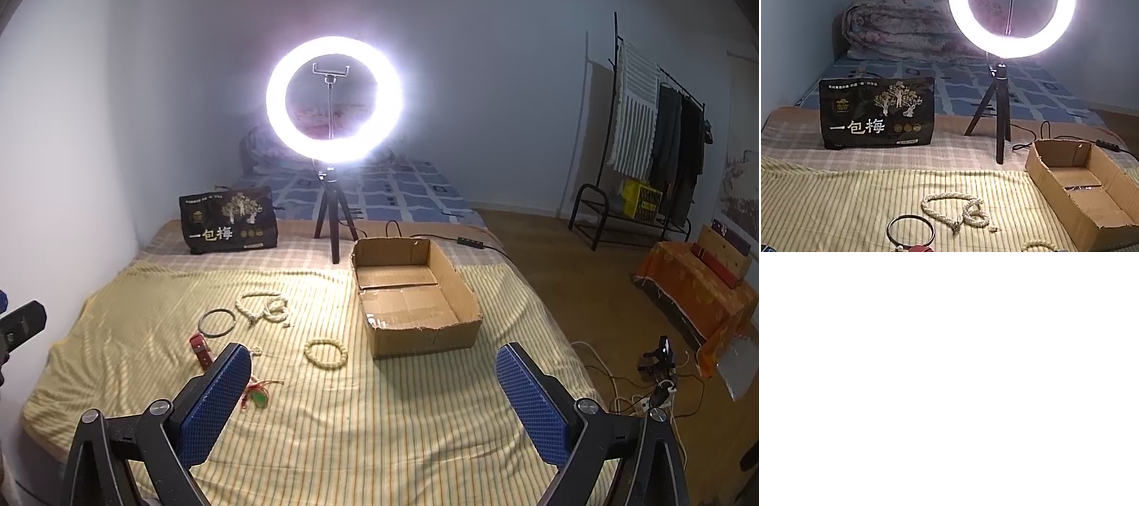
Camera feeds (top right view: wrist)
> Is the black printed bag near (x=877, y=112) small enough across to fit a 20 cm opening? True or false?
True
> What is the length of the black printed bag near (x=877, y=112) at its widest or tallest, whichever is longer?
23.5 cm
